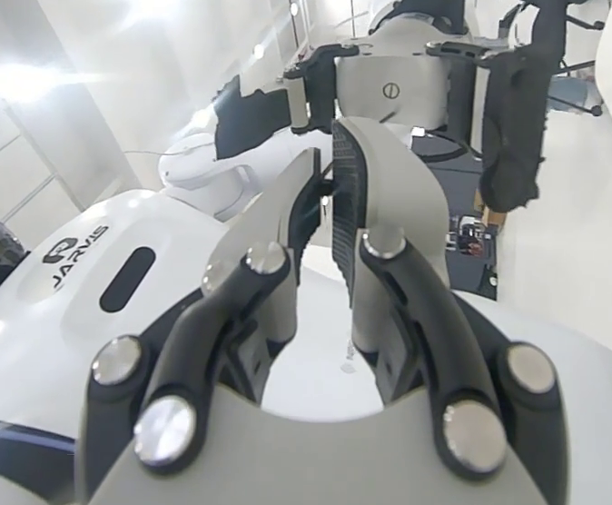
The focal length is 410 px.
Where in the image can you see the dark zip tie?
(328, 193)

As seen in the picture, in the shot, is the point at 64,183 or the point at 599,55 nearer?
the point at 599,55

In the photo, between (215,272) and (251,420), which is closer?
(251,420)

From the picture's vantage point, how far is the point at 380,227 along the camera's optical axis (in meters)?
0.090

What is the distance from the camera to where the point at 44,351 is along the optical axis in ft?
1.291

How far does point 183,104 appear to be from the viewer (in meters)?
4.793

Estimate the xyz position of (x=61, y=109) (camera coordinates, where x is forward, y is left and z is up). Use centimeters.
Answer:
(370.7, 232.6, 136.8)

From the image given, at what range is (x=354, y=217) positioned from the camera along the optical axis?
10.7cm

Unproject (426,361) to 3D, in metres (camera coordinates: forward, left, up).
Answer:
(0.075, -0.021, -0.017)

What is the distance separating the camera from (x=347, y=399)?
1.239 ft

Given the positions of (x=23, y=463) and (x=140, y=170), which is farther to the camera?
(x=140, y=170)

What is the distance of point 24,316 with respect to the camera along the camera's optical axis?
0.413m

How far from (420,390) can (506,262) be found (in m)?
4.412

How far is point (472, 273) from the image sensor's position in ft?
14.031

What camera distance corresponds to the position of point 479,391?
0.070 m

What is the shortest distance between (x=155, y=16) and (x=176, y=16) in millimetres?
301

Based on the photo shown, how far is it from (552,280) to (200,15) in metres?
4.624

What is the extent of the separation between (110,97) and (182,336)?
470.3 cm
